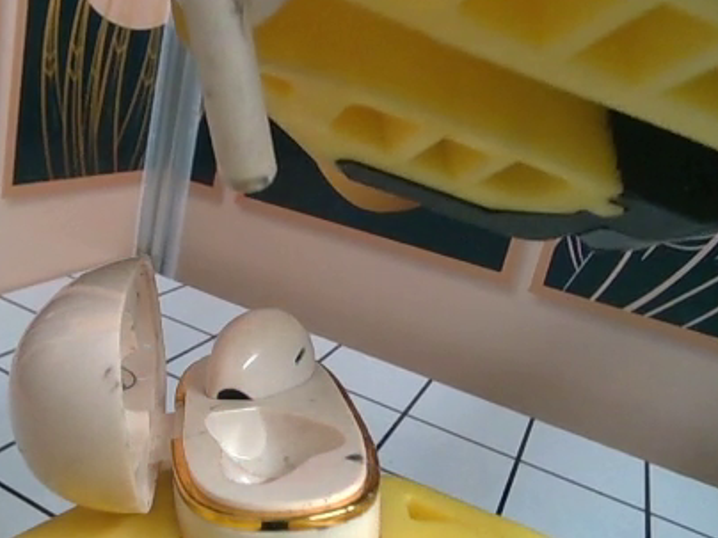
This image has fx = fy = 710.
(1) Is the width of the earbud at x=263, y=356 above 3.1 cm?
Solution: no
